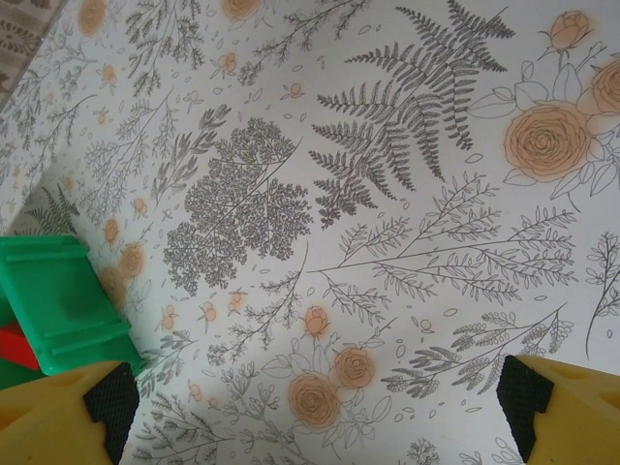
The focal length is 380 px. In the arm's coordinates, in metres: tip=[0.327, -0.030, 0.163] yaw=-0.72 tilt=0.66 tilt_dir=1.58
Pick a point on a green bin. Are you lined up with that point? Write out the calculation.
Green bin: at (58, 300)
Going straight down, the gripper lands at: (428, 297)
Error right in the picture: about -0.288 m
Error up in the picture: about -0.009 m
Picture right, in the arm's axes = (cos(yaw), sin(yaw)) = (cos(-0.72), sin(-0.72)) = (0.752, -0.659)
Picture up, in the arm's axes = (-sin(yaw), cos(yaw)) = (0.659, 0.752)
Move = error right * picture right + error up * picture up = -0.288 * (0.752, -0.659) + (-0.009) * (0.659, 0.752) = (-0.223, 0.183) m
Goal = tip + move = (0.327, -0.030) + (-0.223, 0.183) = (0.104, 0.153) m
Distance to move = sqrt((-0.223)^2 + 0.183^2) = 0.288 m
Lined up (within 0.02 m)? 0.288 >= 0.02, so no
